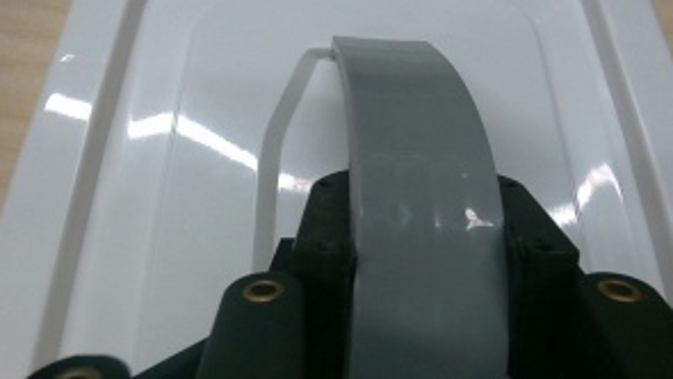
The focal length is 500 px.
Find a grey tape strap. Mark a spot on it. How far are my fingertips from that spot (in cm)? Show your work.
Where the fingertips would meet: pixel (410, 206), depth ≈ 11.2 cm
Grey tape strap: pixel (427, 348), depth ≈ 7.1 cm
Forward = object depth - fingertip depth = 7.1 - 11.2 = -4.1 cm
Right of the fingertips ≈ -0.1 cm
Down from the fingertips ≈ 1.8 cm
Distance = √(forward² + right² + down²) = √((-4.1)² + (-0.1)² + 1.8²) = 4.5 cm
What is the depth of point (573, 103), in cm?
14.3
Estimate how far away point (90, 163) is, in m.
0.134
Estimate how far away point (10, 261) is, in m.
0.123
